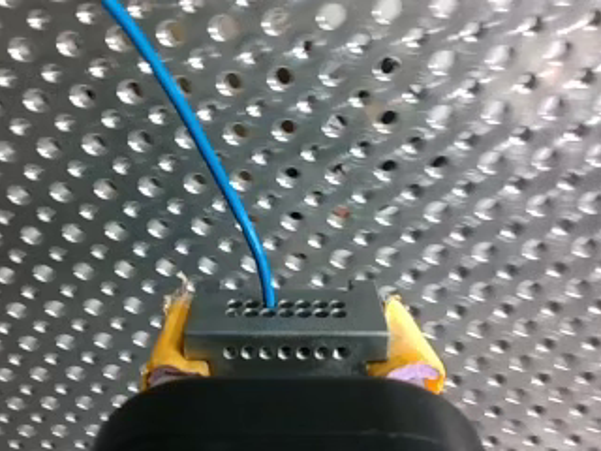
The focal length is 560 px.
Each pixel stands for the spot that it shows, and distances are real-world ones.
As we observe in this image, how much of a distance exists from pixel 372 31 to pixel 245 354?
142 mm

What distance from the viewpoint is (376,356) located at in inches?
4.46

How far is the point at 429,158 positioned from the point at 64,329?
19.3cm

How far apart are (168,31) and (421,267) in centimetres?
14.3

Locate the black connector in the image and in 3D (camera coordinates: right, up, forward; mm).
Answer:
[286,341], at (-3, -23, 111)

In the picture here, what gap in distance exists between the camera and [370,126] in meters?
0.225

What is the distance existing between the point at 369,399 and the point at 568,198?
0.186 metres

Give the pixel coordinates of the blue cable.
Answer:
(200, 141)

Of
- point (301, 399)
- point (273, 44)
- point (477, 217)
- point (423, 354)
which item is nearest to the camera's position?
point (301, 399)

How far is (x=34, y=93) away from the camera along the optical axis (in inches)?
9.00

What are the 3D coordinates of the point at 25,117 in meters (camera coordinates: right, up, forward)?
(-0.114, 0.045, 0.232)

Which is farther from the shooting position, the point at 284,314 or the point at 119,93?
the point at 119,93

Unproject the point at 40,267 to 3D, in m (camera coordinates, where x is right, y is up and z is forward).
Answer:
(-0.124, -0.020, 0.264)

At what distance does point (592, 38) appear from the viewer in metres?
0.208

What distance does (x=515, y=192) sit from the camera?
0.766ft

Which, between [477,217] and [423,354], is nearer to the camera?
[423,354]

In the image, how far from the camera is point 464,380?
277mm

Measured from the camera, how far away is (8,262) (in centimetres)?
26.2

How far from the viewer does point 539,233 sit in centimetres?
24.1
